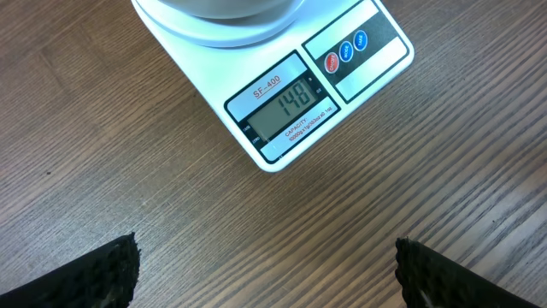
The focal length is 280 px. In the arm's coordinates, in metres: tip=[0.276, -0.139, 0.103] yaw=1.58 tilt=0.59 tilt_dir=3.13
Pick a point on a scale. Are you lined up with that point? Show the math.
Scale: at (284, 67)
Spot straight below the gripper: (271, 219)
Gap right in the image ≈ 0.008 m
Gap up in the image ≈ 0.109 m
Image right, in the arm's axes = (cos(yaw), sin(yaw)) = (cos(1.58), sin(1.58)) = (-0.009, 1.000)
Image up, in the arm's axes = (-sin(yaw), cos(yaw)) = (-1.000, -0.009)
Move = gap right · image right + gap up · image up = 0.008 · (-0.009, 1.000) + 0.109 · (-1.000, -0.009) = (-0.109, 0.007) m
Target = tip + move = (0.276, -0.139) + (-0.109, 0.007) = (0.167, -0.132) m
Distance to move = √((-0.109)² + 0.007²) = 0.109 m
Lined up (within 0.02 m)? 0.109 ≥ 0.02, so no
